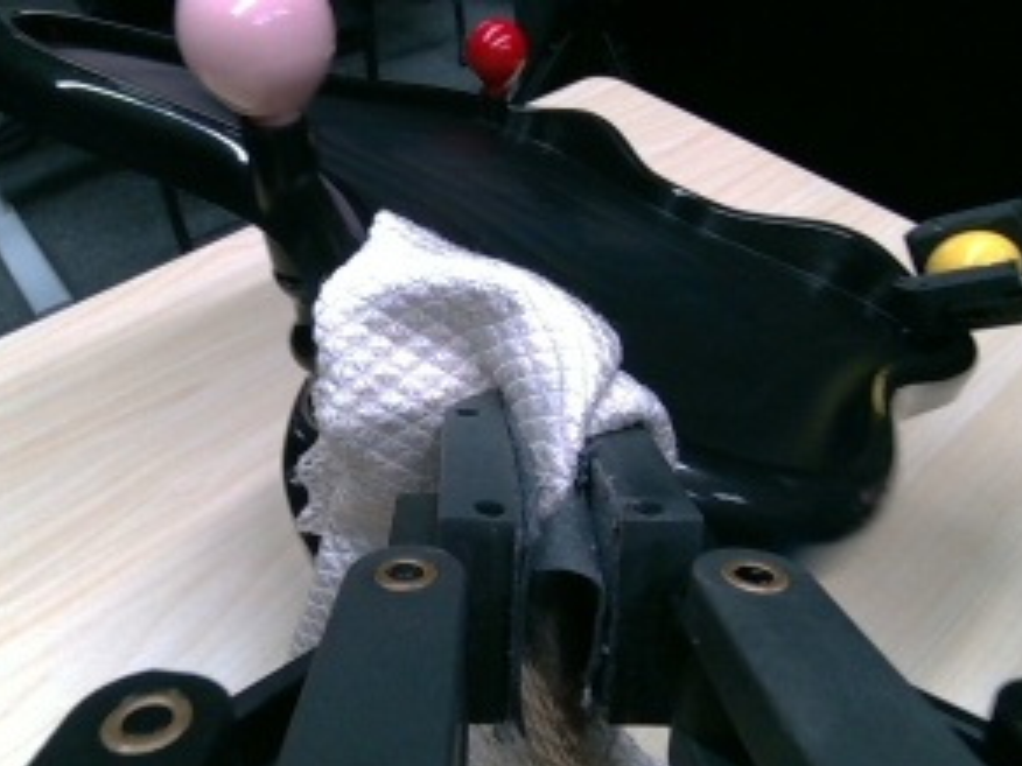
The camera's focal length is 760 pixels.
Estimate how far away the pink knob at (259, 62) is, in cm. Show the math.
True size ≈ 2.9 cm
Edge pixels: (187, 62), (330, 62)
Size in the image = 330 - 187 = 143 px
Depth = focal length · true size / size in the image = 760 · 2.9 / 143 = 15.4 cm
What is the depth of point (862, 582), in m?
0.353
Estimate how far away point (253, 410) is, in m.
0.418
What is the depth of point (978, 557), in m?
0.362
